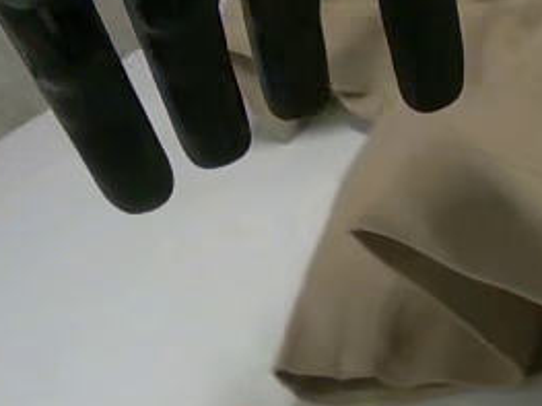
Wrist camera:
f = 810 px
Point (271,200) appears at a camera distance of 38.8cm.
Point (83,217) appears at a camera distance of 49.7cm.
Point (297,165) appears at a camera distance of 40.2cm.
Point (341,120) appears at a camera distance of 41.6cm.
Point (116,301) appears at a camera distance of 38.6cm.
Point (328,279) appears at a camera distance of 26.9cm.
